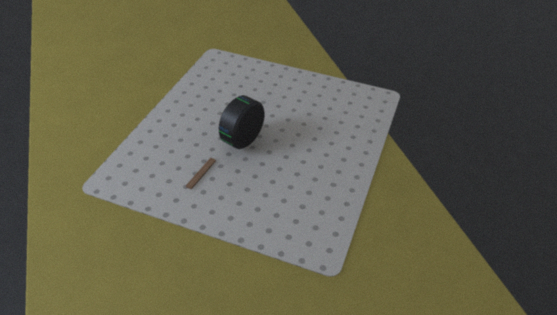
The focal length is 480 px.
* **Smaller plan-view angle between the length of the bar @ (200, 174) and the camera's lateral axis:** 63°
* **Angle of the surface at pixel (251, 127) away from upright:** 0°
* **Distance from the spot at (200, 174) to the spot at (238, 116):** 4.3 in
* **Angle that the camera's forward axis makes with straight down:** 46°
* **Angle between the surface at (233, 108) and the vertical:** 67°
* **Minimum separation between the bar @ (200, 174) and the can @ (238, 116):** 1.2 in
